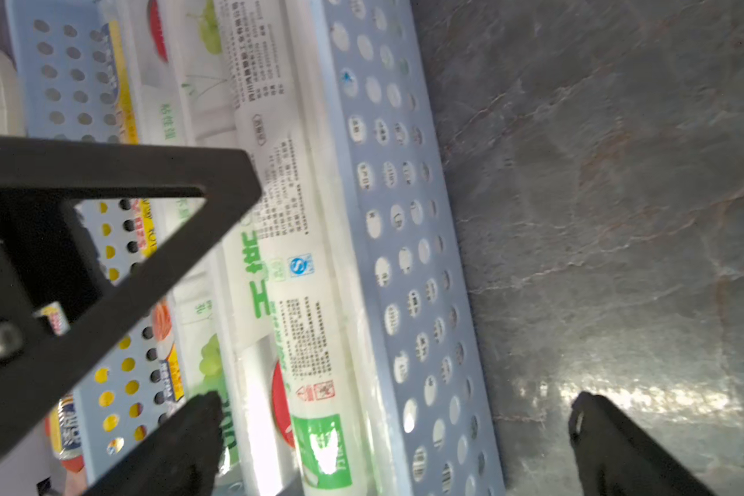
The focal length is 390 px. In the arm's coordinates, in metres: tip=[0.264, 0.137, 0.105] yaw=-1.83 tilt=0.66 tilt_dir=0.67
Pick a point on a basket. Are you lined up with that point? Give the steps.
Basket: pixel (427, 374)
Spot straight below the gripper: (507, 305)
Offset right in the picture ≈ -0.014 m
Offset up in the picture ≈ -0.011 m
Picture right, in the arm's axes = (cos(yaw), sin(yaw)) = (cos(-1.83), sin(-1.83)) = (-0.256, -0.967)
Picture up, in the arm's axes = (-sin(yaw), cos(yaw)) = (0.967, -0.256)
Move = offset right · picture right + offset up · picture up = -0.014 · (-0.256, -0.967) + (-0.011) · (0.967, -0.256) = (-0.007, 0.016) m
Target = tip + move = (0.264, 0.137) + (-0.007, 0.016) = (0.257, 0.153) m
Length of the move = √((-0.007)² + 0.016²) = 0.017 m
Lined up (within 0.02 m)? 0.017 < 0.02, so yes
